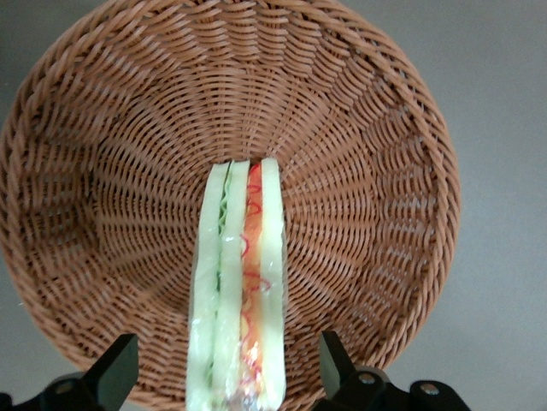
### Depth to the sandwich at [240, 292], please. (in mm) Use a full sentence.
The sandwich at [240, 292] lies at roughly 177 millimeters from the camera.

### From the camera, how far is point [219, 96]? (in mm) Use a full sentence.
The range from the camera to point [219, 96] is 231 millimeters.

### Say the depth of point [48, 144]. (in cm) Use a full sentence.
Along the camera's viewing axis, point [48, 144] is 21.0 centimeters out.

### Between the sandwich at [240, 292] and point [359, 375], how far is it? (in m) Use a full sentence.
In the real scene, point [359, 375] and the sandwich at [240, 292] are separated by 0.084 meters, point to point.

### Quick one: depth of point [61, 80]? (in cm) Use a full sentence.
Measured from the camera, point [61, 80] is 19.5 centimeters away.

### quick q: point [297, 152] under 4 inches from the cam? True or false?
false

